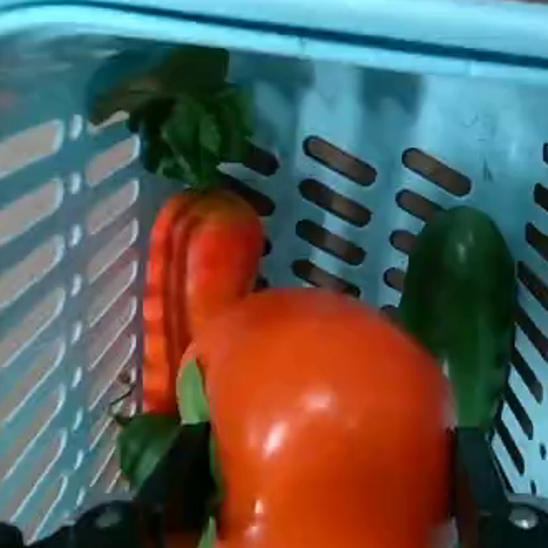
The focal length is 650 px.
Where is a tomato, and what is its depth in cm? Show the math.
Pixel: (329, 407)
Edge pixels: (217, 461), (451, 445)
Size in pixels = √((451 - 217)² + (461 - 445)²) = 235 px
Real size ≈ 5.1 cm
Distance from the camera = focal length · real size / size in pixels = 650 · 5.1 / 235 = 14.1 cm
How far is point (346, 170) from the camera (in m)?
0.270
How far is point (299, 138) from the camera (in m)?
0.264
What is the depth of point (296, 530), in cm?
13.0
